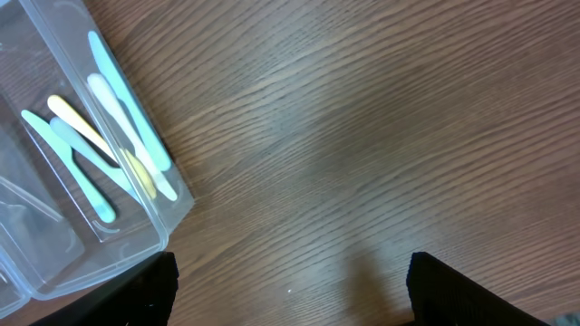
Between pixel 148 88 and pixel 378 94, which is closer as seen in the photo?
pixel 378 94

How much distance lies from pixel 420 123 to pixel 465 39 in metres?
0.094

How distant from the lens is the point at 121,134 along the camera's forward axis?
35.5 centimetres

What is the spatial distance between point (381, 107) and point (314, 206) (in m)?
0.141

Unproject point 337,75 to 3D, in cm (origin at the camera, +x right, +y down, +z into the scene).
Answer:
(5.5, -9.4, 32.1)

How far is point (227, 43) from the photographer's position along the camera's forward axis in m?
0.326

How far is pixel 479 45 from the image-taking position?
0.979 feet

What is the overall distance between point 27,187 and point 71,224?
76 millimetres

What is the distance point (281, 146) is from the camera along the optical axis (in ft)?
1.144

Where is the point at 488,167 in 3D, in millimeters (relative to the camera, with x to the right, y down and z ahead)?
(226, 6, 328)

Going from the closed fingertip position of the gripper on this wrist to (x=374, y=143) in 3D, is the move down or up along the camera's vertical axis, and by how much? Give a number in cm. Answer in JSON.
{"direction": "up", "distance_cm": 5.6}

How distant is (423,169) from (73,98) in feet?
1.411

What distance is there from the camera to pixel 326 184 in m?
0.354

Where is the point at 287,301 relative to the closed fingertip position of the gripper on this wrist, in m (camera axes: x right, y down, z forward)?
(0.001, 0.157, 0.307)

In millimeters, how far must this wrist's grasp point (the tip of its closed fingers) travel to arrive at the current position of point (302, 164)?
259

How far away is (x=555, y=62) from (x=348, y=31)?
0.691 feet

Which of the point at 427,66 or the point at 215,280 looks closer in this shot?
the point at 427,66

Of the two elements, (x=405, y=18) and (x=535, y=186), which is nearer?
(x=405, y=18)

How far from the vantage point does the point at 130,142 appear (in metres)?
0.359

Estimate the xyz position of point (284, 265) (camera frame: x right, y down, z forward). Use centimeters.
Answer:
(-0.4, 13.8, 38.9)

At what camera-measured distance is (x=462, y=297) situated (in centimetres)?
6.6

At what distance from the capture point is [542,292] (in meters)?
0.357

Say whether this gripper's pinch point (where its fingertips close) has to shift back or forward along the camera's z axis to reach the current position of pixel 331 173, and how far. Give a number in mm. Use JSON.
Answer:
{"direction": "forward", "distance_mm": 255}

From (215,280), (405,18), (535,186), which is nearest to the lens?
(405,18)

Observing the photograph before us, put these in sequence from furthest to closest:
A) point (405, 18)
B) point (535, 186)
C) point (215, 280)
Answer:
1. point (215, 280)
2. point (535, 186)
3. point (405, 18)

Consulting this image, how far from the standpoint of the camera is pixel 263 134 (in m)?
0.348

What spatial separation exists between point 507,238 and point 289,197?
10.40 inches
